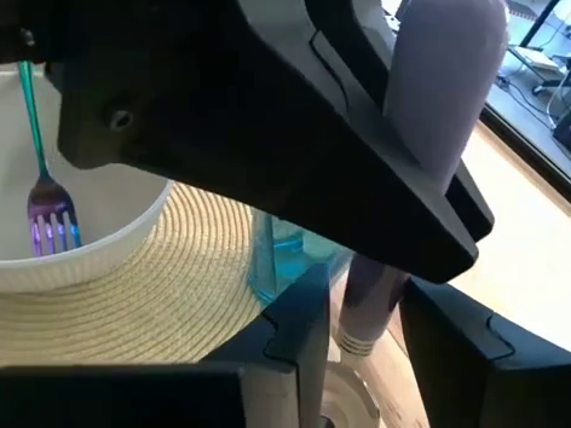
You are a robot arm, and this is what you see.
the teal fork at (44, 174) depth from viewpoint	24.8 cm.
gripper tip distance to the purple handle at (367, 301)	1.4 cm.
